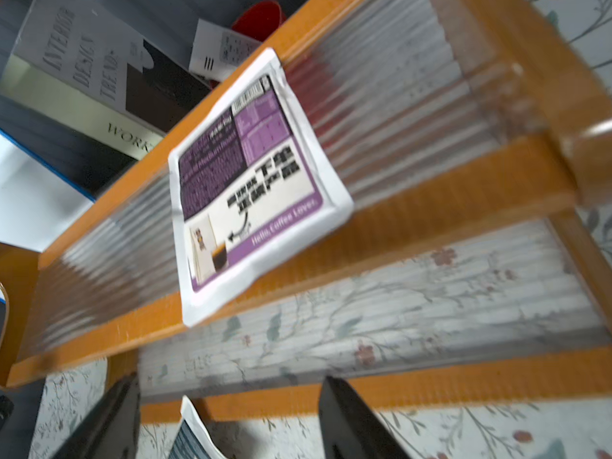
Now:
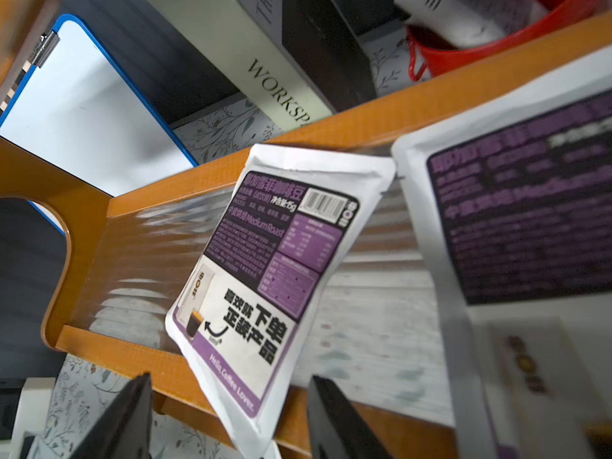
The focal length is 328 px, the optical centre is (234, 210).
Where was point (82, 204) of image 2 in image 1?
[13, 262]
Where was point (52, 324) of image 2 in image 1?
[0, 368]
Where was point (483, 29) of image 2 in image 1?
hidden
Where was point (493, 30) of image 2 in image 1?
hidden
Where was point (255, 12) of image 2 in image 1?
[99, 95]
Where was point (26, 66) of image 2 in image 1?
out of view
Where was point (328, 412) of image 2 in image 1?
on the gripper
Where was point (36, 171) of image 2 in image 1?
out of view
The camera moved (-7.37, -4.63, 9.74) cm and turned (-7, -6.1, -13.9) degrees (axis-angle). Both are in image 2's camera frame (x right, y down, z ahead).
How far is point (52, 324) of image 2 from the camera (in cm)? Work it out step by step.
Same point in image 1: (0, 368)
Lens distortion: small, but non-square pixels can throw off triangulation
Depth by eye ≈ 30.5 cm
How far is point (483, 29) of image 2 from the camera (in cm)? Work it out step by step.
Same point in image 1: hidden, so can't triangulate
Depth by eye ≈ 19.8 cm
